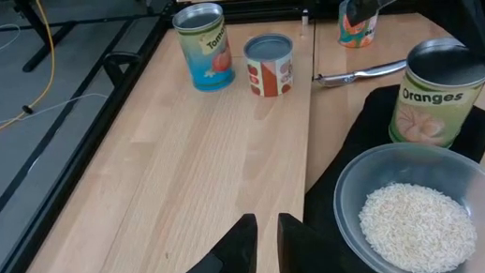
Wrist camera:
> Next target the green-labelled can located at 447,73: what gripper-frame move gets the fingertips there? Roughly is fine.
7 inches right / 2 inches up / 7 inches forward
> Could you tell me how far to the left or right the utensil located at 330,80 is from the fingers? Roughly is fine.
5 inches right
> How does the arm need to move the fingertips, in the gripper frame, to reach the tomato can located at 198,22? Roughly is fine.
3 inches left / 4 inches up / 14 inches forward
> How far forward, along the gripper's axis, is the utensil located at 330,80 from the tips of the jaws? Roughly is fine.
16 inches
